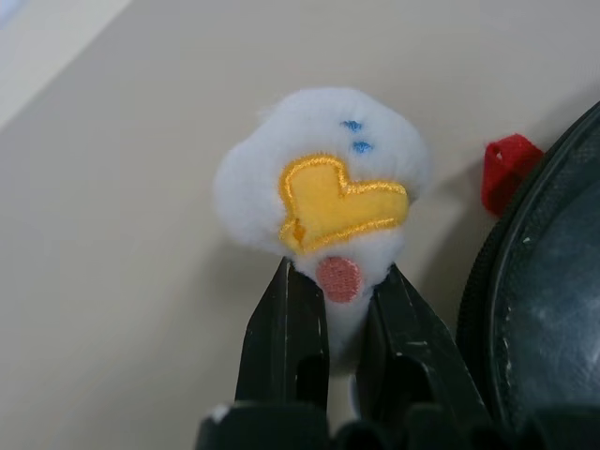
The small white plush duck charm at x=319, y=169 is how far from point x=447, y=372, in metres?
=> About 0.044 meters.
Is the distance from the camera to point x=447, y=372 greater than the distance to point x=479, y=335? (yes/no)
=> No.
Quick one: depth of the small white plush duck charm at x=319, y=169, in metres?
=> About 0.076 meters.
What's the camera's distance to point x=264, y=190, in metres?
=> About 0.078 meters.
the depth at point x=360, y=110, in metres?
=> About 0.082 meters.
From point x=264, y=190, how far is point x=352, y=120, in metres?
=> About 0.025 meters.
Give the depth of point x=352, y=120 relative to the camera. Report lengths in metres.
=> About 0.080 meters.
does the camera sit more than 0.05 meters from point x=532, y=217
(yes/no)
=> Yes.
